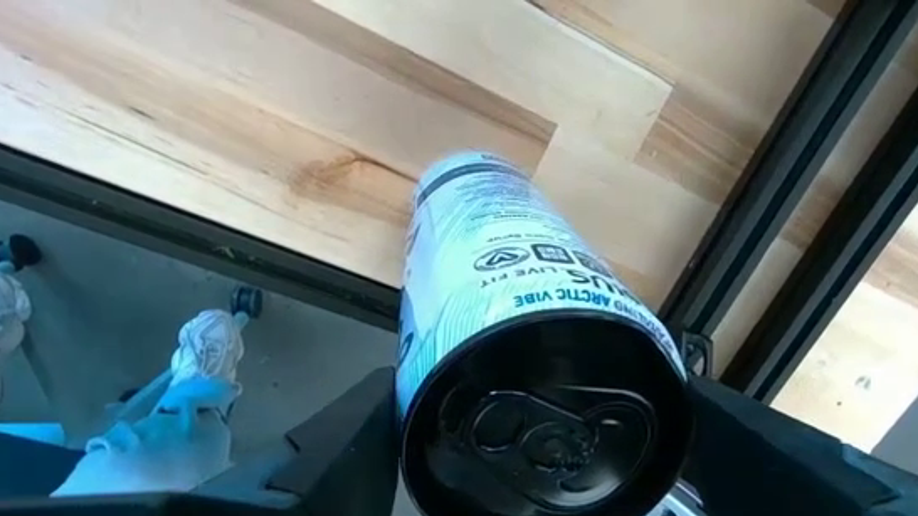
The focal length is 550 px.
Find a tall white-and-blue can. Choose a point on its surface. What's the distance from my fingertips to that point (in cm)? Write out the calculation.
Where the fingertips would meet: pixel (554, 396), depth ≈ 10.9 cm
Tall white-and-blue can: pixel (520, 320), depth ≈ 8.6 cm
Ahead = object depth − fingertip depth = 8.6 − 10.9 = -2.3 cm
Right of the fingertips ≈ -0.8 cm
Down from the fingertips ≈ -1.6 cm
Distance = √(ahead² + right² + down²) = √((-2.3)² + (-0.8)² + (-1.6)²) = 2.9 cm
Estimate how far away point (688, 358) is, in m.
0.258
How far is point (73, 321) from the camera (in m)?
0.874
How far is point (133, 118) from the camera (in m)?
0.206
